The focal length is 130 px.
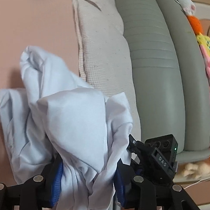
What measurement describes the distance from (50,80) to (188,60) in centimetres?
83.8

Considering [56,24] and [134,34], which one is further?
[134,34]

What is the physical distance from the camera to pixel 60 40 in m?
0.270

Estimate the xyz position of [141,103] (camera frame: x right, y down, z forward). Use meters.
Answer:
(0.190, -0.011, 0.677)

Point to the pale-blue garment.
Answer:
[67,117]

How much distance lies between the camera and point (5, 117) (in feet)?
0.375

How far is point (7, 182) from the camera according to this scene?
11.2 cm

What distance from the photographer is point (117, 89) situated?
44.7cm

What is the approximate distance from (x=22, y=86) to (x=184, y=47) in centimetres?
88.7

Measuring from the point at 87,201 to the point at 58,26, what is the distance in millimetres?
335

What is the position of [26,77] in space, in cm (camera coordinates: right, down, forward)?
(-8.0, -3.0, 11.9)

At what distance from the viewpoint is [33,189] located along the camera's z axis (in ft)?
0.183

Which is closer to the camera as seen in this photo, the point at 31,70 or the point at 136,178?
the point at 136,178

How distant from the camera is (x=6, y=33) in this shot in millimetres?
134

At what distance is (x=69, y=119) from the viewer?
90mm

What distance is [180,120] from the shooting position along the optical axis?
26.16 inches

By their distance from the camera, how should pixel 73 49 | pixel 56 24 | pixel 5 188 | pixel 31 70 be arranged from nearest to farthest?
pixel 5 188
pixel 31 70
pixel 56 24
pixel 73 49

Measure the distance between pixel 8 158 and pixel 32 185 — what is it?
103 millimetres
